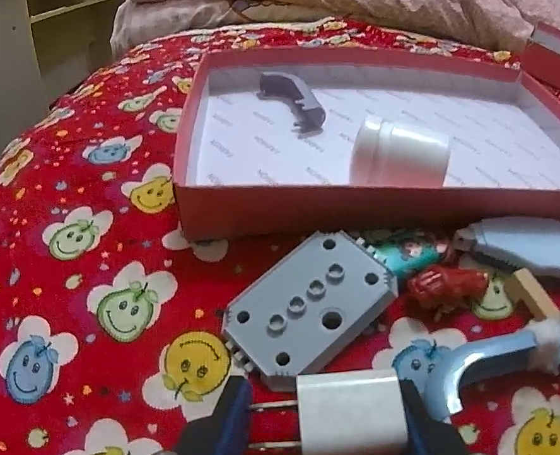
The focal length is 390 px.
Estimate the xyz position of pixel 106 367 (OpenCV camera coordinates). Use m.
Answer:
(-0.070, 0.052, 0.134)

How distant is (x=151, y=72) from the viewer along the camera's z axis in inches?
14.54

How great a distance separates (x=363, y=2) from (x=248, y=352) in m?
0.765

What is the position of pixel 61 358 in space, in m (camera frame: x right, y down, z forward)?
(-0.092, 0.050, 0.134)

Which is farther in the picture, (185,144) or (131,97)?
(131,97)

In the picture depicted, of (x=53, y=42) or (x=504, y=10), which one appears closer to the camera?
(x=504, y=10)

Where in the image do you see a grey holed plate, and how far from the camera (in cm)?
(311, 314), 13.9 cm

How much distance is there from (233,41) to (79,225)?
15.38 inches

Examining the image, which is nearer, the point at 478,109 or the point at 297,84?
the point at 297,84

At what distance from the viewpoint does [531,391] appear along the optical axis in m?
0.118

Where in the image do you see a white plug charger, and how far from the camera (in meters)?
[352, 418], 0.089 meters

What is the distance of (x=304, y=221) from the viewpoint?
0.171m

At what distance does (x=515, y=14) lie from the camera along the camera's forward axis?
64.3 centimetres

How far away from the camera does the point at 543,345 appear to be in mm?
113

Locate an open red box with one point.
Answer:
[396,208]

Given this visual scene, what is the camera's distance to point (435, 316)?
14.7cm

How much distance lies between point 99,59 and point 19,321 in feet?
7.349

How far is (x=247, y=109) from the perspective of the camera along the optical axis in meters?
0.266

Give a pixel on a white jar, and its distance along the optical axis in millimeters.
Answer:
(400,150), 166 millimeters

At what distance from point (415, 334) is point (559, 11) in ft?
3.059

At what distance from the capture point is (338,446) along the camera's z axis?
8.6 cm

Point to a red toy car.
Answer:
(444, 283)
